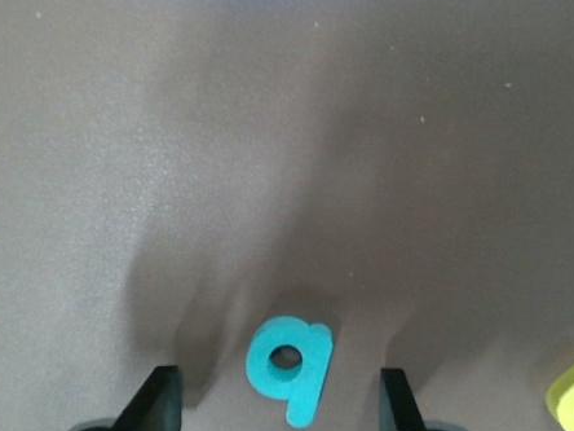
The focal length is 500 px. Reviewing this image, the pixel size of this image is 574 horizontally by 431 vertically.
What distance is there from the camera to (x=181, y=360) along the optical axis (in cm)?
16.1

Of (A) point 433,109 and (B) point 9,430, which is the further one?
(B) point 9,430

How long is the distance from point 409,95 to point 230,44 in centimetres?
5.3

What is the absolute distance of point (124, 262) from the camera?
0.511 feet

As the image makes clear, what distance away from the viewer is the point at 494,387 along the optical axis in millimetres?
160

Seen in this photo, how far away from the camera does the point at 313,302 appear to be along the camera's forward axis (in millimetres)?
156

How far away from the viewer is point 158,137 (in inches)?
5.84

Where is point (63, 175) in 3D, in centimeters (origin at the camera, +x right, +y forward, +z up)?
(-6.6, 15.1, 1.2)

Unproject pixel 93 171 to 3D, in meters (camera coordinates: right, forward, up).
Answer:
(-0.057, 0.151, 0.013)

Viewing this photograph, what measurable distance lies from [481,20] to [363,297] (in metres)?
0.089

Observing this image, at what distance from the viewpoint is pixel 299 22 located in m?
0.141

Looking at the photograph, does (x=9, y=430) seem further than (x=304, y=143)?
Yes

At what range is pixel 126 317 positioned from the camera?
0.522 feet

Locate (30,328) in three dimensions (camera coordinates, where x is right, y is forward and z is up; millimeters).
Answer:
(-80, 161, -35)

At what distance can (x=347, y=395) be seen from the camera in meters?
0.162

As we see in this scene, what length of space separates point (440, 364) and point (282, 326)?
0.053 meters

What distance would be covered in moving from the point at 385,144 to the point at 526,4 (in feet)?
0.185

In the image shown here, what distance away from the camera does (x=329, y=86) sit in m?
0.144

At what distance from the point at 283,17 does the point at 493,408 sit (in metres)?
0.140

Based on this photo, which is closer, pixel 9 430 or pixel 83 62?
pixel 83 62

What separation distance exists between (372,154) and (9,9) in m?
0.111
